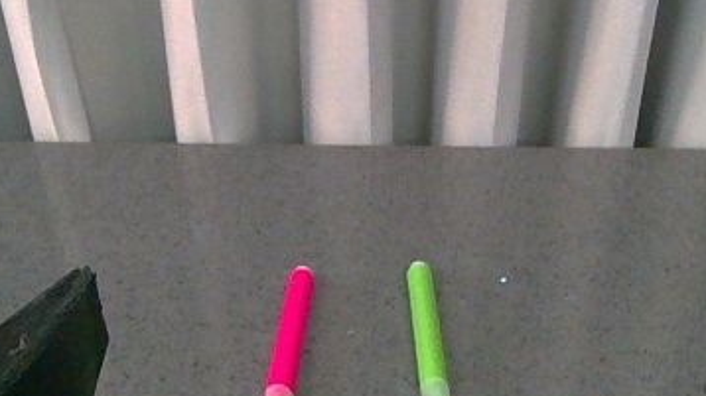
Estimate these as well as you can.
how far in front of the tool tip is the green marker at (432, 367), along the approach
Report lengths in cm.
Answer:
22.9
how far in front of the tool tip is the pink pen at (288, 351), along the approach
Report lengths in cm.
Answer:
24.0
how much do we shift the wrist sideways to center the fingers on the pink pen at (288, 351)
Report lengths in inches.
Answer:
1.7 left
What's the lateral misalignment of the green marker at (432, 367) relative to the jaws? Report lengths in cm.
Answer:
3.8 right
